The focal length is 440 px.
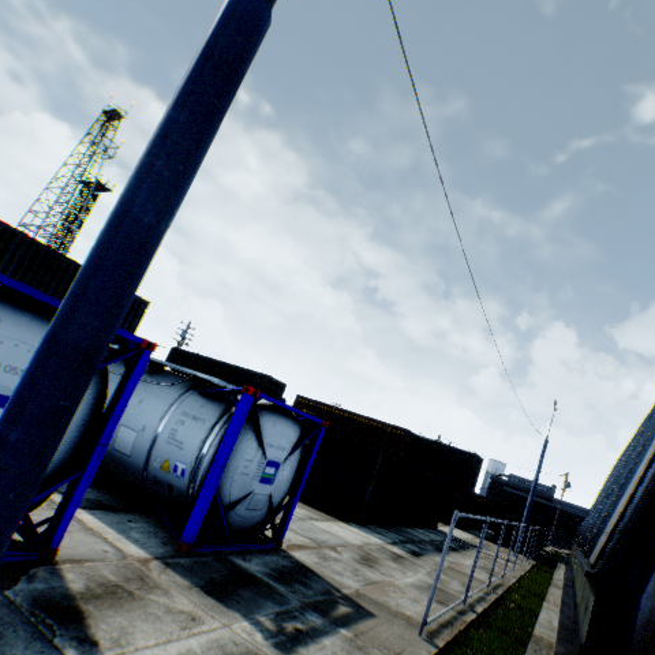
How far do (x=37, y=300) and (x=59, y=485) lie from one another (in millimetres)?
2293

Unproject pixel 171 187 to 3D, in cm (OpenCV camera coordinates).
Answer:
(-91, -81, 277)

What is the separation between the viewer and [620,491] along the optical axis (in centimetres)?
1168

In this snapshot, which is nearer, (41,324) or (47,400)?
(47,400)

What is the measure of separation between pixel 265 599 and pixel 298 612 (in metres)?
0.54

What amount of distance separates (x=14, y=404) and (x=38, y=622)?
3.32 meters

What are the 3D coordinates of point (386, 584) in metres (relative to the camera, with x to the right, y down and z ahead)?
(1.40, 6.01, 9.60)

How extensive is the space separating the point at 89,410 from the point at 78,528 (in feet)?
7.90

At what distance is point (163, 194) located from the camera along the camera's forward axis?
273cm

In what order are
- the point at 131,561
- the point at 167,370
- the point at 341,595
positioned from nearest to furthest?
1. the point at 131,561
2. the point at 341,595
3. the point at 167,370

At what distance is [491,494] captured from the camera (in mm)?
68664

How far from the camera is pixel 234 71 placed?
118 inches

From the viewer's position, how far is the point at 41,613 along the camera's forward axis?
4.44 metres

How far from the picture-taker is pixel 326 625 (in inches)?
248

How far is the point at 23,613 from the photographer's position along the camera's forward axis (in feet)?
14.3

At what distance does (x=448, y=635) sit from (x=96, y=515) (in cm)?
679

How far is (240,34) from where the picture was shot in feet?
9.89

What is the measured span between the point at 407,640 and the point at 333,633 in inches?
60.0

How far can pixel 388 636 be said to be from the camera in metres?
6.63

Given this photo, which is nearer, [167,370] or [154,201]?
[154,201]

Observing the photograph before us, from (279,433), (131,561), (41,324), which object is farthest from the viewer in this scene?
(279,433)

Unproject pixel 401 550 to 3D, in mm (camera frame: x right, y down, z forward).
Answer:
(2626, 7830, 14455)

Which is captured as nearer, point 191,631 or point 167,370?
point 191,631
